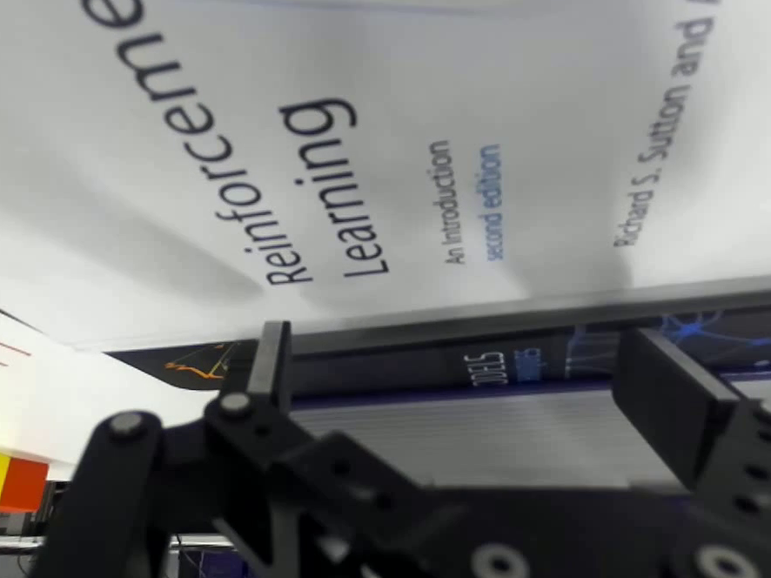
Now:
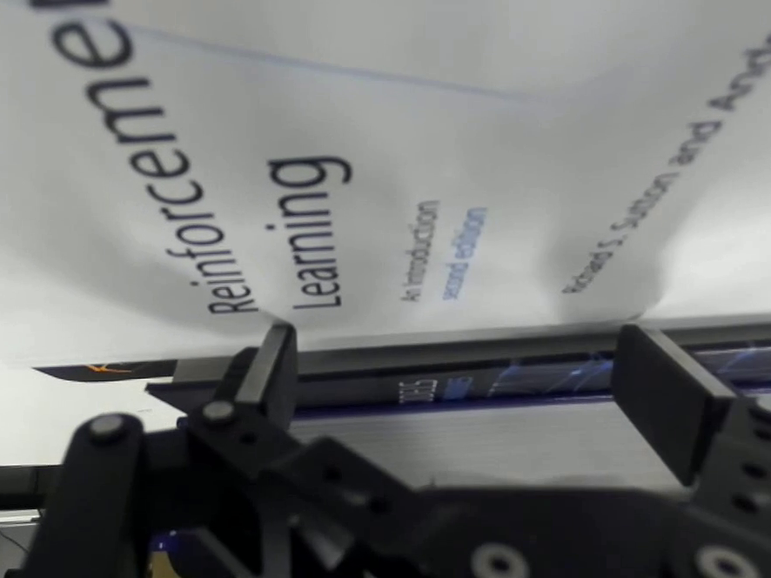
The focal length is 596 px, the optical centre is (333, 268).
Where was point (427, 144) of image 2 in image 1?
[418, 76]
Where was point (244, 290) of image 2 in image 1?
[294, 256]
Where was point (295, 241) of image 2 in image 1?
[325, 196]
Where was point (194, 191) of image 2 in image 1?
[224, 146]
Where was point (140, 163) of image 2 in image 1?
[173, 120]
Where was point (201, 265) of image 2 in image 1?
[249, 229]
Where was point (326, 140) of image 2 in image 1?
[325, 81]
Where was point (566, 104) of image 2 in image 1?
[538, 17]
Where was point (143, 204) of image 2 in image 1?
[183, 164]
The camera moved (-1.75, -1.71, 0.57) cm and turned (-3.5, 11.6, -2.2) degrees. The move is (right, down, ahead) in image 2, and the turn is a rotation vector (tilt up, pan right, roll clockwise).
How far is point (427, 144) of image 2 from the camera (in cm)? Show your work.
Same point in image 1: (418, 76)
Lens distortion: small
Corrected for the turn = (418, 76) rotated by (3.5, -11.6, 2.2) degrees = (305, 38)
Shift in x = 305 − 427 = -122 px
Pixels from centre = 305 − 333 = -28 px
Depth = (focal length × move right − pixels from centre × move ahead) / shift = (596 × (-1.75) − (-28) × 0.57) / (-122) = (-1043 − (-15.96)) / (-122) = -1027.04 / (-122) = 8.4 cm
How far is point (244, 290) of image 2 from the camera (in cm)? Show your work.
Same point in image 1: (294, 256)
Lens distortion: small
Corrected for the turn = (294, 256) rotated by (3.5, -11.6, 2.2) degrees = (170, 214)
Shift in y = 214 − 290 = -76 px
Pixels from centre = 214 − 268 = -54 px
Depth = (focal length × move down − pixels from centre × move ahead) / shift = (596 × (-1.71) − (-54) × 0.57) / (-76) = (-1019.16 − (-30.78)) / (-76) = -988.38 / (-76) = 13.0 cm
